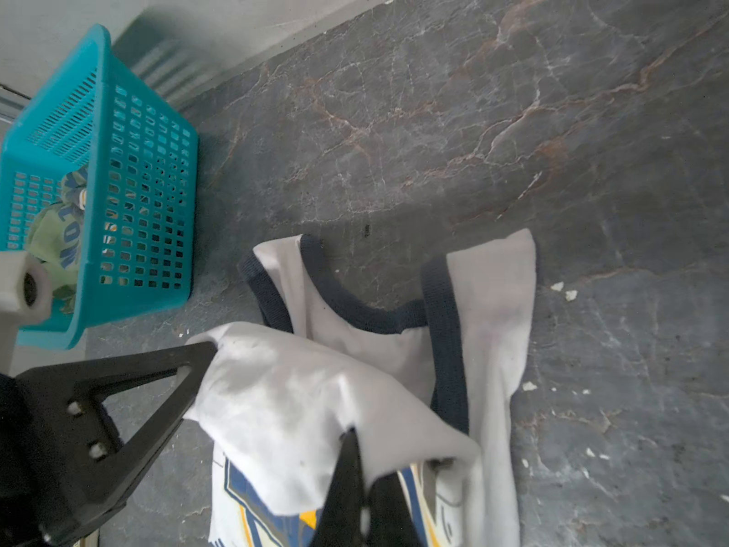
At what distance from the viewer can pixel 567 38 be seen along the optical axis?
174 millimetres

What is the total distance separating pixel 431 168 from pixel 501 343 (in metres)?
0.12

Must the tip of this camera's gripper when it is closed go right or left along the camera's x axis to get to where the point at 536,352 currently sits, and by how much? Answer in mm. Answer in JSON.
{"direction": "right", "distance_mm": 95}

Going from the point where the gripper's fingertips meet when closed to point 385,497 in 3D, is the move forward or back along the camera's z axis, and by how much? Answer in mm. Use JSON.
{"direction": "back", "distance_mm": 28}

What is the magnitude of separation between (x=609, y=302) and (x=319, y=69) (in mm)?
274

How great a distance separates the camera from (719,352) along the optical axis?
5.20 inches

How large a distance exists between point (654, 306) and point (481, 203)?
9.8 cm

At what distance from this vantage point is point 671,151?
0.480 feet

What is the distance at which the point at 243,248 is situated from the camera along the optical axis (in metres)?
0.30

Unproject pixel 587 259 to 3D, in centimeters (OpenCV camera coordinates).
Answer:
(11.7, -0.7, 16.0)

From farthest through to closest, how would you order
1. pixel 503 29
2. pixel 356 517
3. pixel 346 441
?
pixel 503 29, pixel 346 441, pixel 356 517

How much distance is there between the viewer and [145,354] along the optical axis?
0.576 ft

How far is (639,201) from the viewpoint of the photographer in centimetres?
15.1

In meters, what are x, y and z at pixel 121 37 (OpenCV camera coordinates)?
(-0.263, -0.240, 0.337)

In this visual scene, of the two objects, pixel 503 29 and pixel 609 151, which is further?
pixel 503 29

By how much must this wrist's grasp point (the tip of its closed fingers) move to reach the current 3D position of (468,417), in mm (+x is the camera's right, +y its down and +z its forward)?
(59, 27, 81)

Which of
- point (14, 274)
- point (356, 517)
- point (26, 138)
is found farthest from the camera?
point (26, 138)

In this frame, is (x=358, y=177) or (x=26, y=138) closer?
(x=358, y=177)

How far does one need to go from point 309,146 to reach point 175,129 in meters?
0.17

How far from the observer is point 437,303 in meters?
0.19

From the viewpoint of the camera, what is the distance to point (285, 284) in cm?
23.3

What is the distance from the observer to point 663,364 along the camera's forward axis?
0.463ft

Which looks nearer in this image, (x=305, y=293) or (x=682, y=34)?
(x=682, y=34)

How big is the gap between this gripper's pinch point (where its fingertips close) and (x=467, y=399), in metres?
0.10

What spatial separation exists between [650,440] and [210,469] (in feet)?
1.12

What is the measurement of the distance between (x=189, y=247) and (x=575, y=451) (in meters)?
0.37

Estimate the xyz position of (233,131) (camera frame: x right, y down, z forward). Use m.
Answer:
(-0.140, -0.142, 0.330)
